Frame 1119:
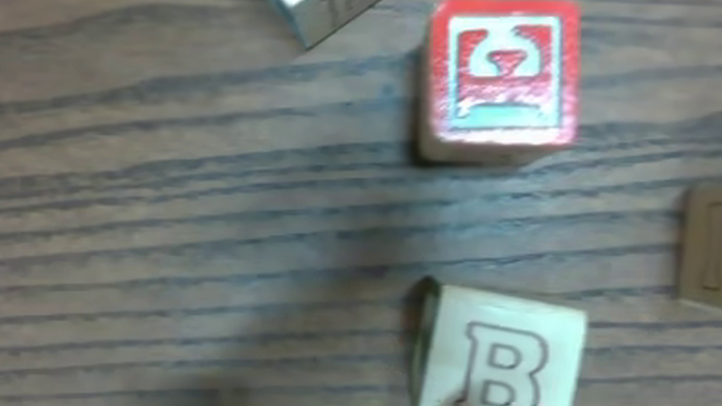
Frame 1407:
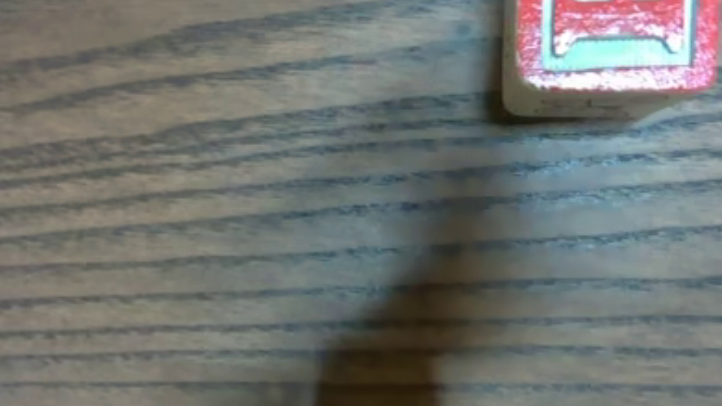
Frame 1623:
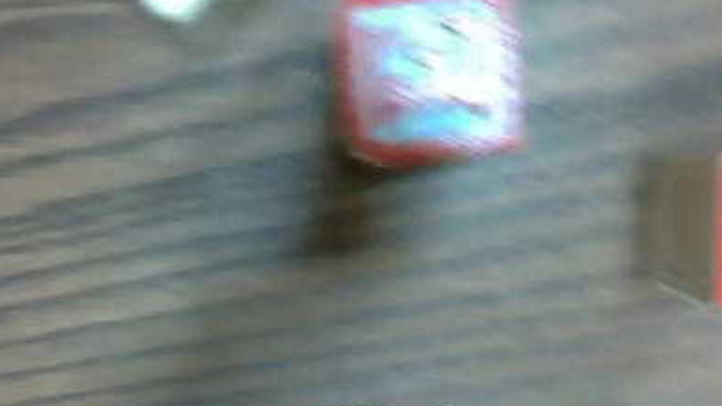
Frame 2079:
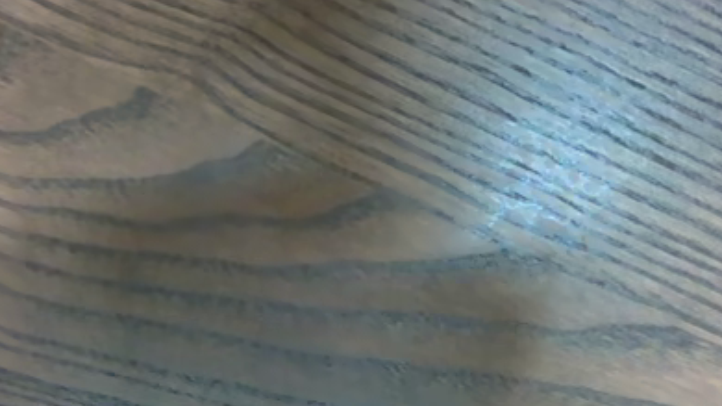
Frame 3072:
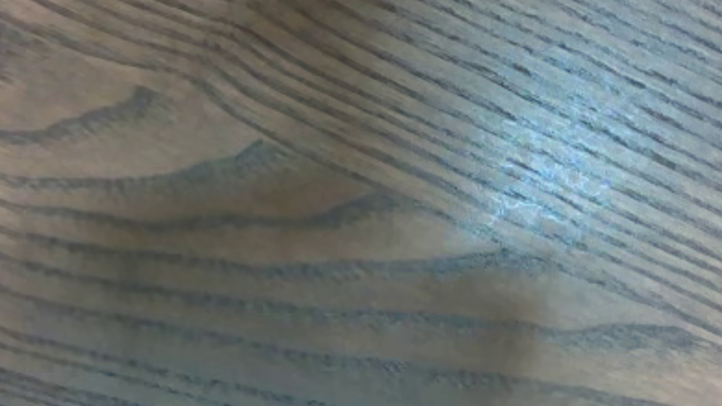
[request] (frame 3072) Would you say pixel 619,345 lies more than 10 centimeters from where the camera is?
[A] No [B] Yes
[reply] [B] Yes
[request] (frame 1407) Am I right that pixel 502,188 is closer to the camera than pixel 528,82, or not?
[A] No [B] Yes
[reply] [A] No
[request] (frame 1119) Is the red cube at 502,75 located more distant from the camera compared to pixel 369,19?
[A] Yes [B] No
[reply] [B] No
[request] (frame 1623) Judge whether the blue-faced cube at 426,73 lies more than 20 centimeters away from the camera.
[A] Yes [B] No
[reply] [B] No
